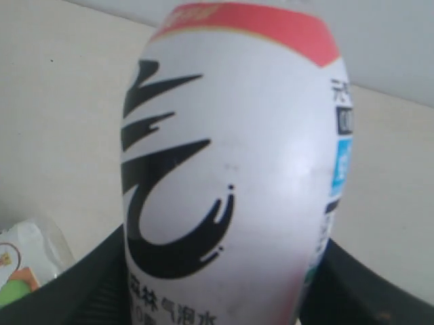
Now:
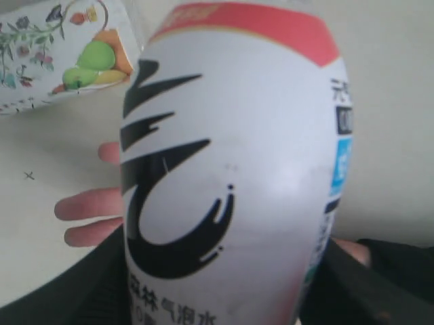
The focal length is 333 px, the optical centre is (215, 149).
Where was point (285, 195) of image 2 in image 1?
moved
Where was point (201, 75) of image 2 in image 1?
moved
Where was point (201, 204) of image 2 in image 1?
moved
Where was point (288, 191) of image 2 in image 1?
moved
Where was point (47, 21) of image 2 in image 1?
out of view
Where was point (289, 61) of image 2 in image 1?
moved
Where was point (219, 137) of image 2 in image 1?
moved
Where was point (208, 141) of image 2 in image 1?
moved
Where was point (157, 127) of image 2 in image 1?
moved
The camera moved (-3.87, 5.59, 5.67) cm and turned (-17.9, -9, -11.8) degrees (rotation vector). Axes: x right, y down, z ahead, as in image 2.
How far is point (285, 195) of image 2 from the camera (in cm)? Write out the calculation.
Match in image 1: it moved, so can't triangulate
Depth by eye ≈ 6.5 cm
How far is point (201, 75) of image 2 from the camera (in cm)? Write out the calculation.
Match in image 1: it moved, so can't triangulate
Depth by eye ≈ 6.6 cm
